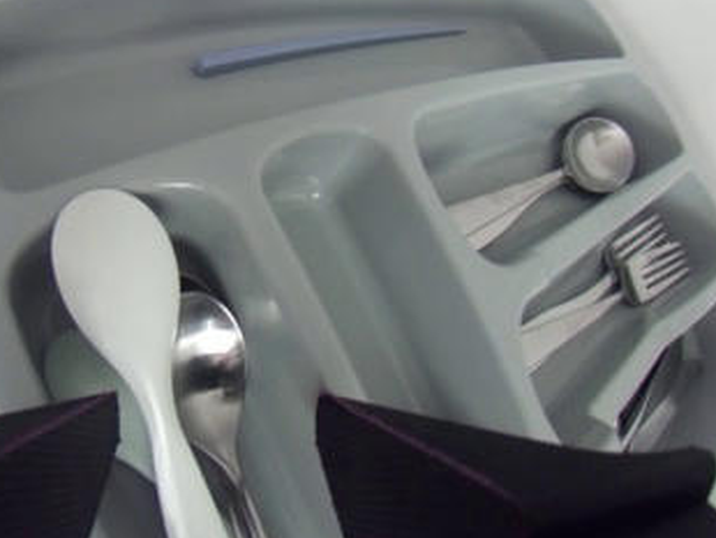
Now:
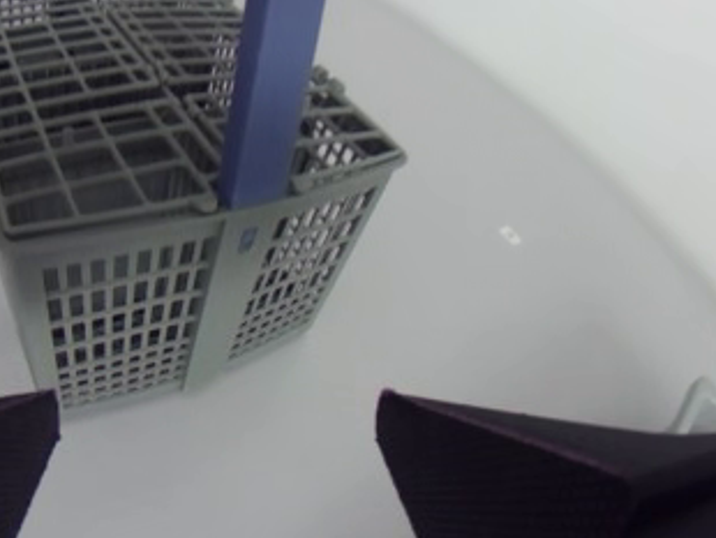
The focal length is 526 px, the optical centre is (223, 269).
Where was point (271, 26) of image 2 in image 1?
out of view
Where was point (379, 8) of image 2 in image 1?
out of view
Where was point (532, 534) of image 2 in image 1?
on the gripper
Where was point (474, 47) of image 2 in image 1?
out of view
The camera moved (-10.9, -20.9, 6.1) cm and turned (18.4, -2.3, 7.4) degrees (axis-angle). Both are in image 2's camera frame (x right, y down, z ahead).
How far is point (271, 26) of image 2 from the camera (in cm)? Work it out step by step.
Same point in image 1: out of view, so can't triangulate
Estimated depth: about 11.4 cm
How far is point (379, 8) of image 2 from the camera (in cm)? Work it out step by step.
Same point in image 1: out of view, so can't triangulate
Estimated depth: about 69.8 cm
